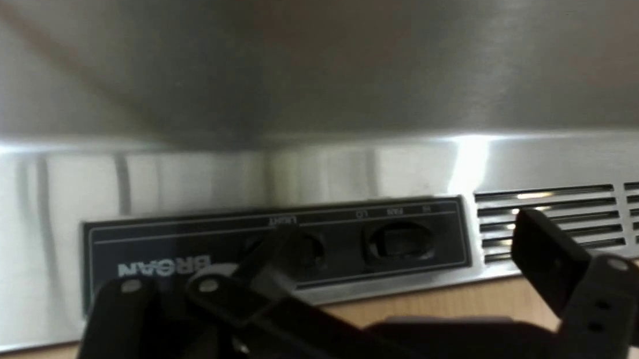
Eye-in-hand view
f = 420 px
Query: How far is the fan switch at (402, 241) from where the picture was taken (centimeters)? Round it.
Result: 17 cm from the camera.
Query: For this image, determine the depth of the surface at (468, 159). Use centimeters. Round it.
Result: The depth is 18 cm.
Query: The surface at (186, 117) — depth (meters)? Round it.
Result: Somewhere near 0.14 m.
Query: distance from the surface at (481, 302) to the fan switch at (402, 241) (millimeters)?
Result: They're about 48 mm apart.
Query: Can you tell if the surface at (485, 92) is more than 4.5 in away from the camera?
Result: yep
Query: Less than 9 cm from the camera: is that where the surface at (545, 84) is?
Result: nope
